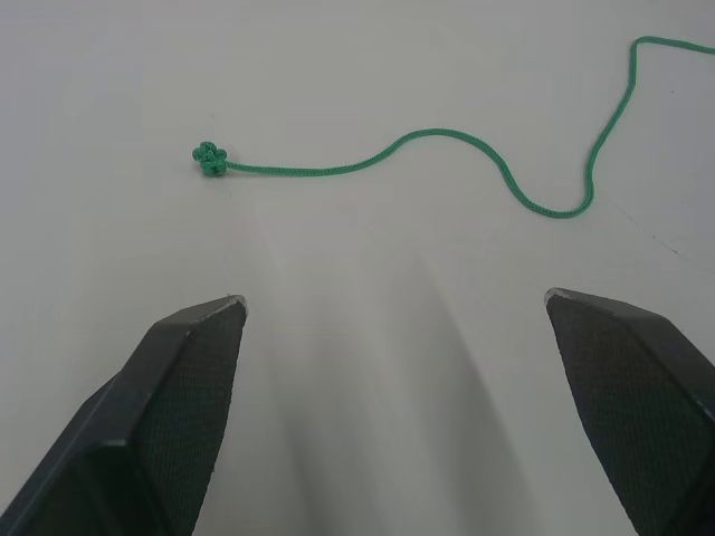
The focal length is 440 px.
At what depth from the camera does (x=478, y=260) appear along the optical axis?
6.62 inches

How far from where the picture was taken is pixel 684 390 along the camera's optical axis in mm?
59

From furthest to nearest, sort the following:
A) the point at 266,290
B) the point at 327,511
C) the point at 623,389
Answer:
the point at 266,290 → the point at 327,511 → the point at 623,389

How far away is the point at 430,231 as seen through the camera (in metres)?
0.175

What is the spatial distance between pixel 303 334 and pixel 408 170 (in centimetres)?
8.9

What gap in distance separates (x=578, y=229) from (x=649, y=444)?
0.426 ft

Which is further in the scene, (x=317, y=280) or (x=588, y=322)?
(x=317, y=280)

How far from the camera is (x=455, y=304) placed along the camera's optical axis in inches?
6.18

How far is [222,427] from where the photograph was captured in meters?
0.085

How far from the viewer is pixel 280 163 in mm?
190

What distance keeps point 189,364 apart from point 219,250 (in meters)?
0.100

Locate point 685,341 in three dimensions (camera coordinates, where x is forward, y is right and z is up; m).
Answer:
(0.069, 0.052, -0.012)

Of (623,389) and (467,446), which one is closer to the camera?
(623,389)

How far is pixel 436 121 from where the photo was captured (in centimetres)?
21.3

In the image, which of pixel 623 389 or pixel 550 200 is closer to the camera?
pixel 623 389

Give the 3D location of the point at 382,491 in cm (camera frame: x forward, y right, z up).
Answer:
(12.3, 0.7, -6.4)

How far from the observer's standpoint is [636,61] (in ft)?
0.845

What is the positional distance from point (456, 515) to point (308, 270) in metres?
0.091

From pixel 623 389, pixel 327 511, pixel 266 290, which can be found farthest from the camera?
pixel 266 290

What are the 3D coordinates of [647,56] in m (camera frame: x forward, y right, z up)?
(0.262, 0.175, 0.127)

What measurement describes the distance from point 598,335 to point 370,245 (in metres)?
0.100

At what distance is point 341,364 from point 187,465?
7.9 centimetres

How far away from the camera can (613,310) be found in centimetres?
7.8
